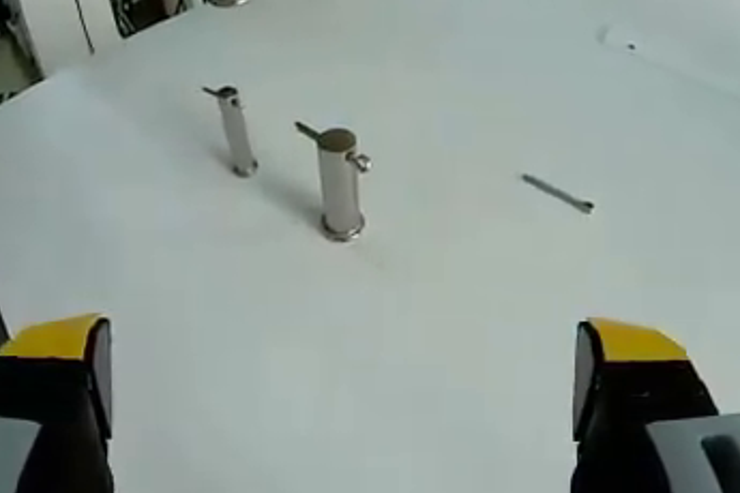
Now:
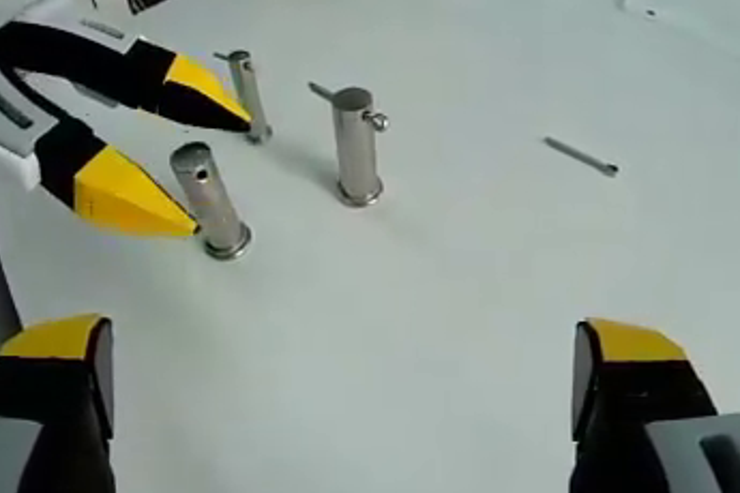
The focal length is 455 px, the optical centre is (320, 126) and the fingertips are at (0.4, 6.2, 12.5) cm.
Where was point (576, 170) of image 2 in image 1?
[553, 207]
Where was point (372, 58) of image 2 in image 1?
[356, 95]
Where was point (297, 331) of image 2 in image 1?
[282, 356]
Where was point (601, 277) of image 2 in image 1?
[576, 308]
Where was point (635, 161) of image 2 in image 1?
[612, 196]
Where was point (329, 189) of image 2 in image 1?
[313, 224]
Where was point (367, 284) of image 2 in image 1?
[350, 315]
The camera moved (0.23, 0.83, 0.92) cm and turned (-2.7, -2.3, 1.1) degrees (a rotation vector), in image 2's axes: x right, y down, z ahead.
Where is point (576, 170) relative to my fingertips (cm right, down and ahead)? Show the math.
Same point in image 1: (553, 207)
Lens distortion: too large to triangulate
Estimated depth ≈ 24.2 cm
Right of the camera ≈ 15.4 cm
Down from the camera ≈ 2.7 cm
Offset = (right, down, depth) - fingertips = (15.4, 2.7, 24.2) - (0.4, 6.2, 12.5) = (15.0, -3.5, 11.7) cm
Between the fingers? no
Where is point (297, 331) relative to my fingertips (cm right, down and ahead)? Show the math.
Same point in image 1: (282, 356)
Lens distortion: too large to triangulate
Estimated depth ≈ 19.1 cm
Right of the camera ≈ -1.1 cm
Down from the camera ≈ 9.3 cm
Offset = (right, down, depth) - fingertips = (-1.1, 9.3, 19.1) - (0.4, 6.2, 12.5) = (-1.5, 3.1, 6.6) cm
Between the fingers? no
